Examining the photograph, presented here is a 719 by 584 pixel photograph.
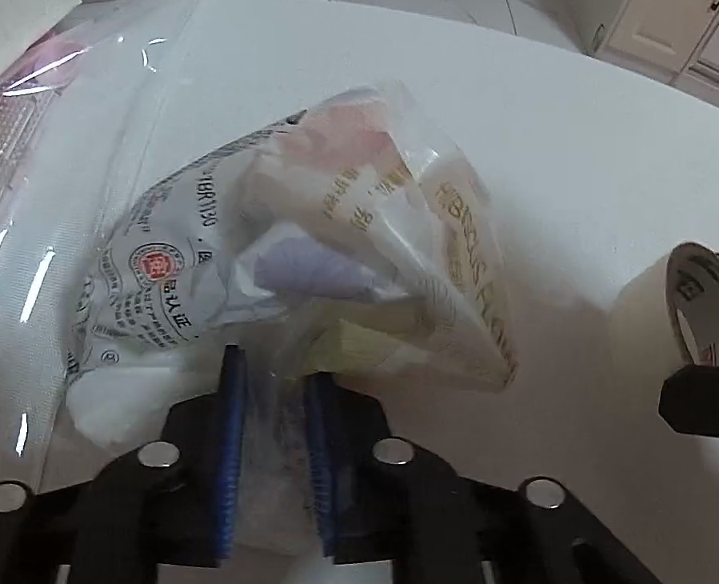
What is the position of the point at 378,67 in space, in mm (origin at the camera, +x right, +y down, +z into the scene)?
(11, -98, 201)

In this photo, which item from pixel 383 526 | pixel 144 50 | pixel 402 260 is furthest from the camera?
pixel 144 50

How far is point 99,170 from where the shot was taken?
0.161m

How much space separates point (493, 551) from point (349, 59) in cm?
19.6

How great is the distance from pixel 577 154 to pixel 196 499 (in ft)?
0.653

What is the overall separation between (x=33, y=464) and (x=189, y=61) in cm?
17.5

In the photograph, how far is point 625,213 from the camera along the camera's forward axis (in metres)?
0.189

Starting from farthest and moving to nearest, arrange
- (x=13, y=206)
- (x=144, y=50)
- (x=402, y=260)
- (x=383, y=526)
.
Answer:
(x=144, y=50) → (x=13, y=206) → (x=402, y=260) → (x=383, y=526)

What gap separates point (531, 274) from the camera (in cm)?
17.2

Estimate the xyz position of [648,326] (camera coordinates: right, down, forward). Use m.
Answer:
(0.098, 0.013, 0.145)

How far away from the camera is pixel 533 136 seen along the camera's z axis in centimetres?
19.7

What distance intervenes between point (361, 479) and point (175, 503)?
0.031 metres

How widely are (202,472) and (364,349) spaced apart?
4.4 centimetres

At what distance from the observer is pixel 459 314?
10.7cm

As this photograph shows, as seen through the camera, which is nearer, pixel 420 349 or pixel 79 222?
pixel 420 349

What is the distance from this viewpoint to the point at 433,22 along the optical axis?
218 millimetres

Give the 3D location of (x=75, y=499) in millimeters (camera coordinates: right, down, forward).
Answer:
(-44, 36, 66)

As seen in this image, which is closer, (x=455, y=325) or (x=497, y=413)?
(x=455, y=325)

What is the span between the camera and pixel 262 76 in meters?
0.192

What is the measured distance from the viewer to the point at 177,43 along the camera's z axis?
0.637ft

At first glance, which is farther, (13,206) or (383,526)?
(13,206)

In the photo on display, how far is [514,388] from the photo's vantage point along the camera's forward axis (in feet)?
0.513

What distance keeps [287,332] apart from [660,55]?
66.94 inches
